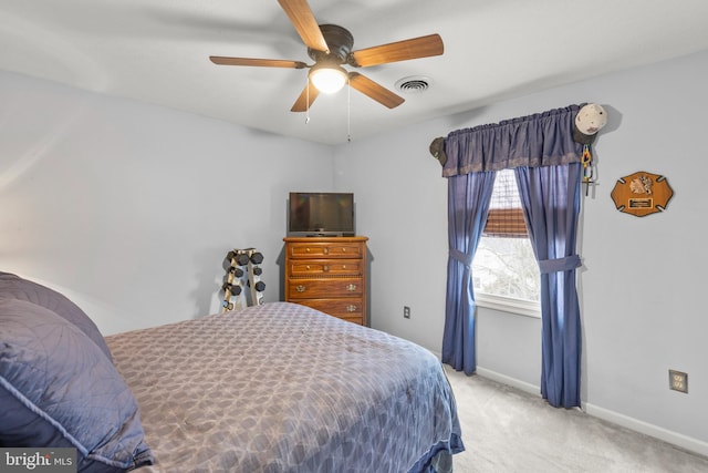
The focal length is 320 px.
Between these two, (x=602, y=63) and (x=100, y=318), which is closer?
(x=602, y=63)

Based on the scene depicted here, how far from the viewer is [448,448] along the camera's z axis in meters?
1.58

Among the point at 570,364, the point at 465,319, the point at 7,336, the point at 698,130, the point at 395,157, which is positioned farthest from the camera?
the point at 395,157

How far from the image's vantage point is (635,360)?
2176mm

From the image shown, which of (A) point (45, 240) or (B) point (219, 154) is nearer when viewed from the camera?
(A) point (45, 240)

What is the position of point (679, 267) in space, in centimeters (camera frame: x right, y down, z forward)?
(204, 19, 202)

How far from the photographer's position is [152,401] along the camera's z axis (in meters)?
1.16

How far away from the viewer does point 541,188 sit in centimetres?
252

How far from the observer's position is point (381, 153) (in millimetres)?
3738

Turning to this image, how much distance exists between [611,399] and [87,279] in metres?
4.03

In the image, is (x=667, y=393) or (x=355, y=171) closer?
(x=667, y=393)

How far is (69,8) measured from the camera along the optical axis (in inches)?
63.9

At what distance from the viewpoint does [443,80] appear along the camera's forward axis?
2373mm

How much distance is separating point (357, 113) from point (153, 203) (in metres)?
2.05

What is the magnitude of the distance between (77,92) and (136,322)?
1.93 meters

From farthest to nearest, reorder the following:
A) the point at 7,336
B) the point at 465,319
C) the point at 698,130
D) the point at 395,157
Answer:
the point at 395,157, the point at 465,319, the point at 698,130, the point at 7,336

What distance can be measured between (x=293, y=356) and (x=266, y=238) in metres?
2.36

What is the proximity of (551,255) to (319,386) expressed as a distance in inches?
81.6

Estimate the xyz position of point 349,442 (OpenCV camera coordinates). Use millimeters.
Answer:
(-18, 729, 1147)

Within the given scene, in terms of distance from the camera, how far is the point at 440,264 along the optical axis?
3229 millimetres

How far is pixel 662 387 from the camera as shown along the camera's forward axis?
208cm

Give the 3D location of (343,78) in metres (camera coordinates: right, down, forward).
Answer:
(-0.06, -0.84, 1.72)

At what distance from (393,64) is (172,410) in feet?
7.20
